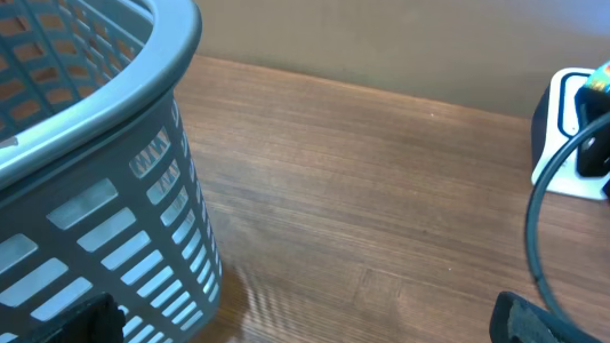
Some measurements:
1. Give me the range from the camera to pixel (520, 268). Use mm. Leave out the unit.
364
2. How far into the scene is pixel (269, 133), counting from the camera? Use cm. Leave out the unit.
52
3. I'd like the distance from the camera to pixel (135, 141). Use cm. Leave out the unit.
16
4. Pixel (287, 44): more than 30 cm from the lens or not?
Yes
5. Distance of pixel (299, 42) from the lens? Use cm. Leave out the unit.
57
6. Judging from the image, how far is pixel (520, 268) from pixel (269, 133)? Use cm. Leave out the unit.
34
